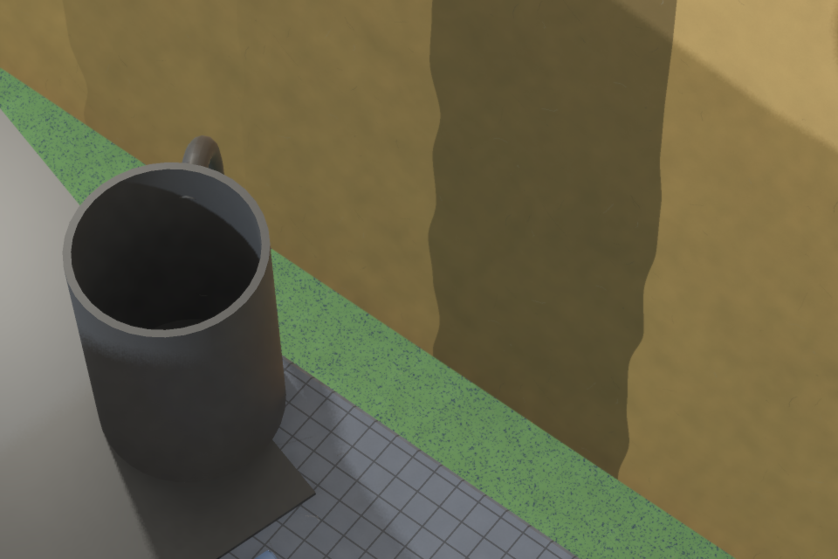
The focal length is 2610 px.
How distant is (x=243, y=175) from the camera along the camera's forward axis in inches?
71.38

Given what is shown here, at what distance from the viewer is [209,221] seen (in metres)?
0.973

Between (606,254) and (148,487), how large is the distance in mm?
604

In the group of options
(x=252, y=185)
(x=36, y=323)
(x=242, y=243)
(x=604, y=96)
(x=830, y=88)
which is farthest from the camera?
(x=252, y=185)

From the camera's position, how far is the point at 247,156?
1.787 meters

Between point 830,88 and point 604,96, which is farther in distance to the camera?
point 604,96

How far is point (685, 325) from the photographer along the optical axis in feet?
5.107

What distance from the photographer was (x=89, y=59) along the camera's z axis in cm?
184.3

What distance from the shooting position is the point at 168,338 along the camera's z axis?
91.1 centimetres

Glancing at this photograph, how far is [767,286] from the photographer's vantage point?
146.4cm

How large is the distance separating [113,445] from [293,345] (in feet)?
2.697

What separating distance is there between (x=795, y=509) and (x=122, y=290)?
737mm

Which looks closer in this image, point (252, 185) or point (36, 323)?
point (36, 323)

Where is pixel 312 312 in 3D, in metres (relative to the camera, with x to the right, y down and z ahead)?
(-0.075, 0.023, 1.843)

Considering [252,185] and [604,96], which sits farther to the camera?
[252,185]

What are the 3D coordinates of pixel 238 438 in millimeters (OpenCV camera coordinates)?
(-68, 60, 987)

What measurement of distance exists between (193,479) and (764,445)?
66.9 cm

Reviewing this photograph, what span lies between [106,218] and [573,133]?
0.567m

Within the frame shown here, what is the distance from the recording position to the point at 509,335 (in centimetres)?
172.1

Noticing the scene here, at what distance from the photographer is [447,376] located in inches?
71.43

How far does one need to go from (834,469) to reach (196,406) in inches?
27.44

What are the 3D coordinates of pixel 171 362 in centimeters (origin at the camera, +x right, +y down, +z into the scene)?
(-8.8, 3.0, 92.5)

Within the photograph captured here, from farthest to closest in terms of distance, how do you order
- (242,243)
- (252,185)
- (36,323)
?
(252,185) > (36,323) > (242,243)
